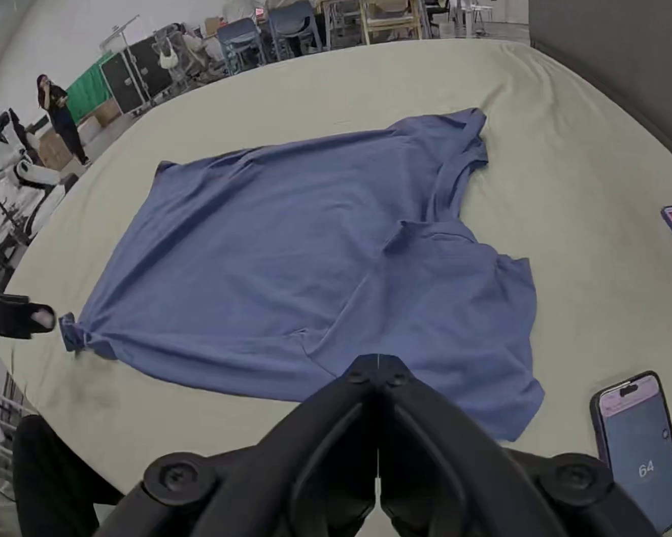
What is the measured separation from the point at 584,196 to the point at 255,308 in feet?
1.41

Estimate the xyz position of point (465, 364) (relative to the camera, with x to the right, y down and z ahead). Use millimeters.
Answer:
(93, 73, 192)

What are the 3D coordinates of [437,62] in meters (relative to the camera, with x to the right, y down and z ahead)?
(0.287, -0.617, 0.677)

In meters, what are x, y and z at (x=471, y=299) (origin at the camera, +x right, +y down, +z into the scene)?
(0.113, 0.028, 0.223)

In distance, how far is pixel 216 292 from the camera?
12.74 inches

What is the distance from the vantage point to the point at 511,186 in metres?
0.32

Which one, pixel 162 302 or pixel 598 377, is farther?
pixel 162 302

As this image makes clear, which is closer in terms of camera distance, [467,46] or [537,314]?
[537,314]

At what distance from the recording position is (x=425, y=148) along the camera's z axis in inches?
14.03

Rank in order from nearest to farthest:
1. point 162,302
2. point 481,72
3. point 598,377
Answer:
point 598,377 → point 162,302 → point 481,72

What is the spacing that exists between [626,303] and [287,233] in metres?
0.39

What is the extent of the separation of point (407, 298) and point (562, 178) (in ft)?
0.98

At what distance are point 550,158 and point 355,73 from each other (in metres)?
0.63

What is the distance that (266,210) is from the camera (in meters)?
0.39

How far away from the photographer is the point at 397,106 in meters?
0.52

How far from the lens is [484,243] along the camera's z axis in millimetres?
283

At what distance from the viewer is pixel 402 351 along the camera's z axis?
8.52 inches

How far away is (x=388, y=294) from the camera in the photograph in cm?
24.8

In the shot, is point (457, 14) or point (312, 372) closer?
point (312, 372)

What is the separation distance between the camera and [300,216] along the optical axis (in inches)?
14.20

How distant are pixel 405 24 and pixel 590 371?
10.142ft

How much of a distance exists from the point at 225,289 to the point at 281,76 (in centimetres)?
92.0

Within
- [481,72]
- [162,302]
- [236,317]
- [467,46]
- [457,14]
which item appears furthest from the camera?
[457,14]
